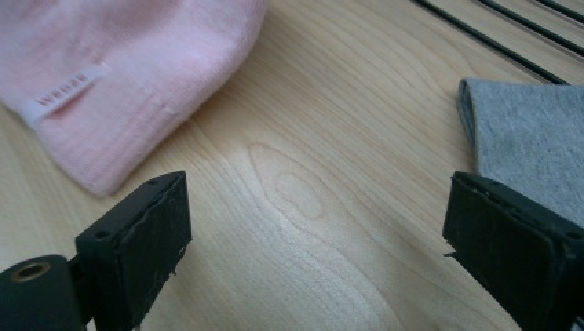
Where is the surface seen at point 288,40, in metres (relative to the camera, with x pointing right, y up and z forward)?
(-0.002, 0.070, 0.168)

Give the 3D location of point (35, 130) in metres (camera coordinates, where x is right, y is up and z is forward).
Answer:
(-0.112, 0.015, 0.130)

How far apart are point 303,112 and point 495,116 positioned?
8.5 cm

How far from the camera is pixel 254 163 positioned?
0.13 meters

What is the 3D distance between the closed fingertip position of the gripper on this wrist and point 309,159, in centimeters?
2.0

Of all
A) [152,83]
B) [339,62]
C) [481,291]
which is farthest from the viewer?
[339,62]

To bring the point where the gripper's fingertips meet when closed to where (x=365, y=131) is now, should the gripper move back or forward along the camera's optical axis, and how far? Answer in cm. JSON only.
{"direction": "forward", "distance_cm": 2.6}

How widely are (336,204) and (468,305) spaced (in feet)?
0.19

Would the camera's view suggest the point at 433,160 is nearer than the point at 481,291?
No

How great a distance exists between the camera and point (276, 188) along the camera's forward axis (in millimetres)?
124

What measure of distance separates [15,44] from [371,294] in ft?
0.63

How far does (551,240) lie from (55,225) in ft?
0.49

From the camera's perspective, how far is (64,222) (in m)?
0.11

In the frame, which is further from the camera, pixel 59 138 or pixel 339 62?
pixel 339 62

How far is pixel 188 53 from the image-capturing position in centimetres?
13.1

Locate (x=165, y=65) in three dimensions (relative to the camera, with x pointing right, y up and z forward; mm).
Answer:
(-54, 43, 129)

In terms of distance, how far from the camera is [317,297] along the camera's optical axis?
104 millimetres

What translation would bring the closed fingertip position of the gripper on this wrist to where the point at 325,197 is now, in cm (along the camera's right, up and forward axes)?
(0.5, -0.7, 1.0)

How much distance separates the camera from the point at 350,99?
148mm

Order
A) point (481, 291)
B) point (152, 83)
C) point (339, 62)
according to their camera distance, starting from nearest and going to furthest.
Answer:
point (481, 291) < point (152, 83) < point (339, 62)

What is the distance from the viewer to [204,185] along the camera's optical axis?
12.3 centimetres

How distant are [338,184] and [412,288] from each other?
4.7cm

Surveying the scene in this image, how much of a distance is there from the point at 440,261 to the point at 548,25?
0.17 meters

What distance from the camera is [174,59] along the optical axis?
0.13 meters

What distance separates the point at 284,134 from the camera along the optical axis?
0.448ft

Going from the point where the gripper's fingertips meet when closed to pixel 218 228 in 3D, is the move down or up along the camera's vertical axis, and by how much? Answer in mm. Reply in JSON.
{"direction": "down", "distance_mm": 18}

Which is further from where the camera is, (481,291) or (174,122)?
(174,122)
